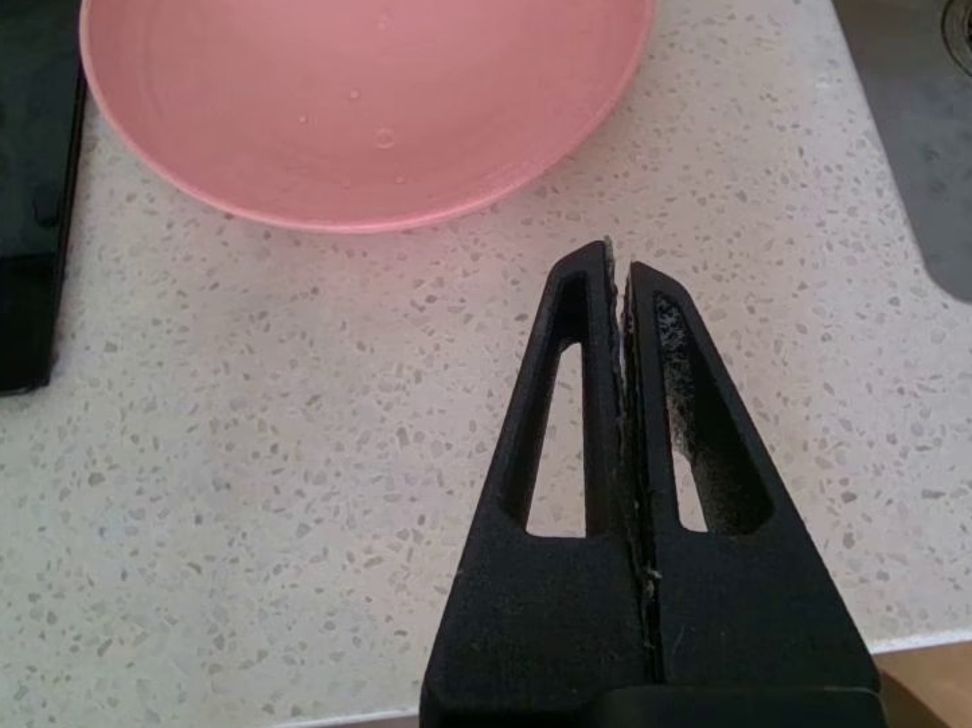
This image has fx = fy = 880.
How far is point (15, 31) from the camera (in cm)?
34.0
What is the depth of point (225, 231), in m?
0.302
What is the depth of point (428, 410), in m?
0.273
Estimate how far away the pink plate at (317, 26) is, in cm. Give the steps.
Actual size: about 20.4 cm
Opposite edges: (79, 26), (651, 26)
Apparent size = 651 - 79 = 572 px
Distance from the camera = focal length * actual size / apparent size = 880 * 20.4 / 572 = 31.4 cm
